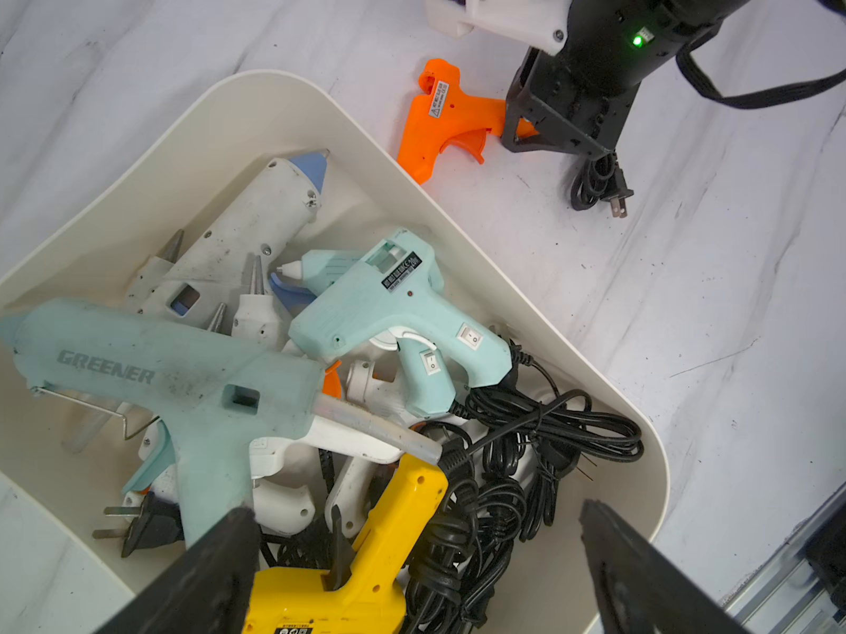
Does the storage box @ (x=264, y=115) appear on the right-hand side relative to the gripper? -> no
In gripper-forward terms, how far away is the storage box from the tips, in centimeters? -> 20.0 centimetres
distance gripper fingertips→the yellow glue gun @ (x=292, y=606), in centimeters? -> 12.9 centimetres
Where's the smaller pale blue glue gun @ (x=384, y=302) relative to the claw, left or right? -> left
